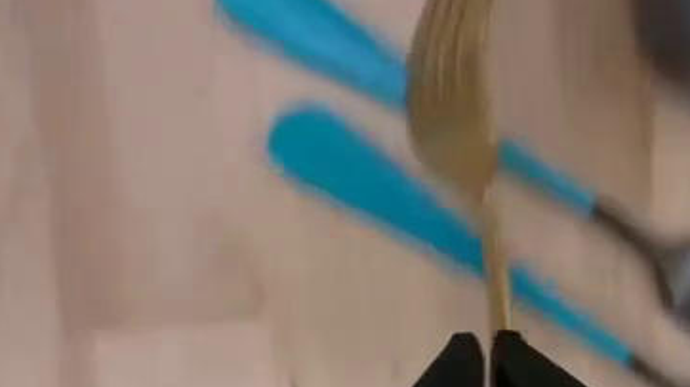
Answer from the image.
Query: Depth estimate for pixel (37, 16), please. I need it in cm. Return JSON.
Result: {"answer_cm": 15}
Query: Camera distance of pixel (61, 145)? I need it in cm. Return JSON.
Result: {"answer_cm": 15}
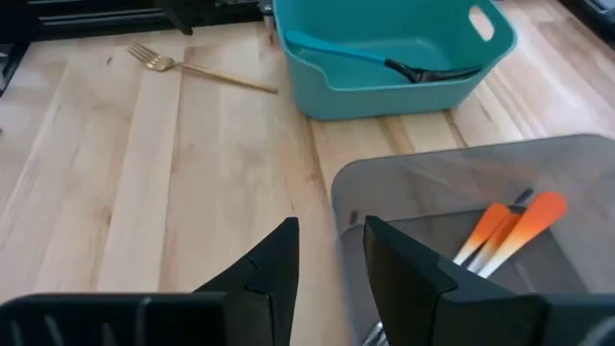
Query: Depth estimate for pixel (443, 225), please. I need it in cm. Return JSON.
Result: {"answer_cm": 26}
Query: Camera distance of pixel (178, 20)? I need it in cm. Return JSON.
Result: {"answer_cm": 23}
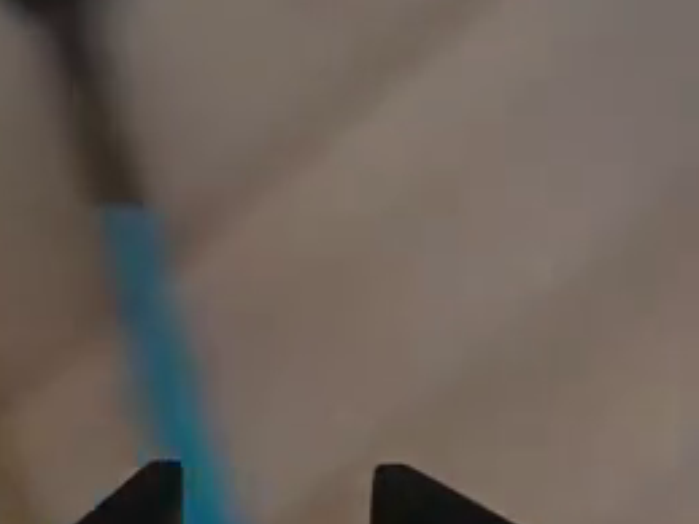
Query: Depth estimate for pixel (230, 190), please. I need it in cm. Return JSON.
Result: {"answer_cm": 14}
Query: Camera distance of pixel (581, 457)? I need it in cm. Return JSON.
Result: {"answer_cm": 17}
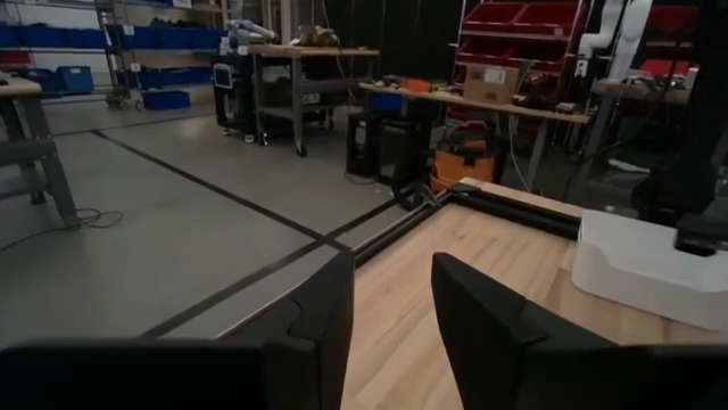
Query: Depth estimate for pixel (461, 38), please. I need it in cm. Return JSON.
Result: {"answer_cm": 410}
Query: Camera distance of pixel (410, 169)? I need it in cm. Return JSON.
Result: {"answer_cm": 324}
